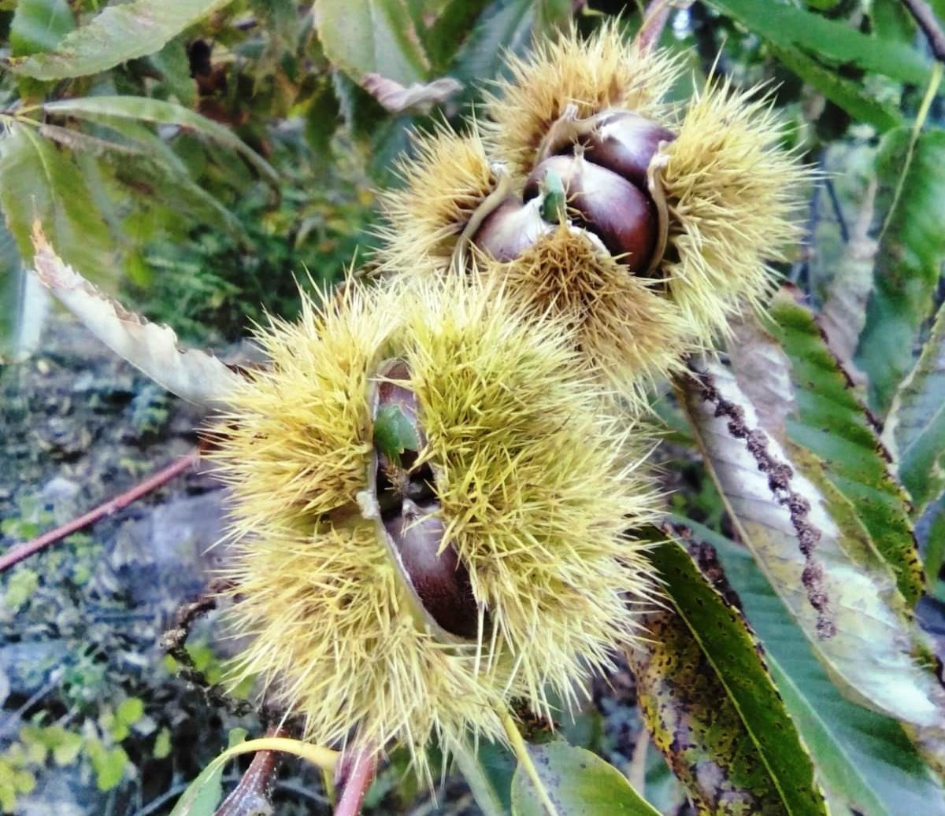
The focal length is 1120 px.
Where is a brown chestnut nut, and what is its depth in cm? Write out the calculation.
Location: (434, 569)
Opposite edges: (403, 500), (468, 638)
Apparent size = √((468 - 403)² + (638 - 500)²) = 153 px
Actual size ≈ 2.7 cm
Depth = focal length × actual size / apparent size = 1120 × 2.7 / 153 = 19.8 cm
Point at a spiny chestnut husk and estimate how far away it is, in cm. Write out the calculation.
Location: (431, 517)
Opposite edges: (416, 278), (424, 769)
Apparent size = √((424 - 416)² + (769 - 278)²) = 491 px
Actual size ≈ 8.9 cm
Depth = focal length × actual size / apparent size = 1120 × 8.9 / 491 = 20.3 cm
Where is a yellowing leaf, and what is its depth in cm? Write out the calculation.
Location: (134, 334)
Opposite edges: (34, 260), (225, 400)
Apparent size = √((225 - 34)² + (400 - 260)²) = 237 px
Actual size ≈ 4.6 cm
Depth = focal length × actual size / apparent size = 1120 × 4.6 / 237 = 21.7 cm
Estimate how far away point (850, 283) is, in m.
0.314
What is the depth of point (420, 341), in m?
0.203
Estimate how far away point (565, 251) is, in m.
0.231
